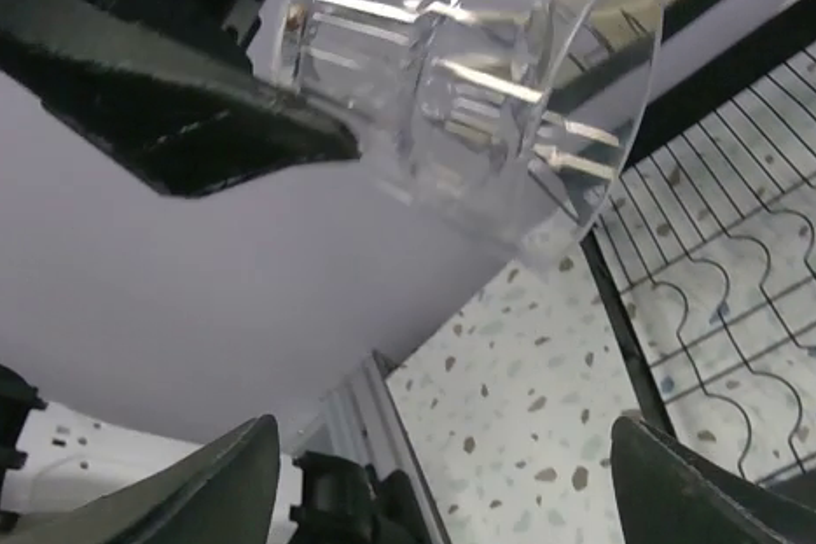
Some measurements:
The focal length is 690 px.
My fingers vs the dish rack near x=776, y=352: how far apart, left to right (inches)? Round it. 9 in to the right
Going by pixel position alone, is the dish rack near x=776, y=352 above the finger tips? Yes
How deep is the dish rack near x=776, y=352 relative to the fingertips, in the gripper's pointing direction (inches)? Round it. Around 9 in
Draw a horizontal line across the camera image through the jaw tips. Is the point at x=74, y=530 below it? Yes
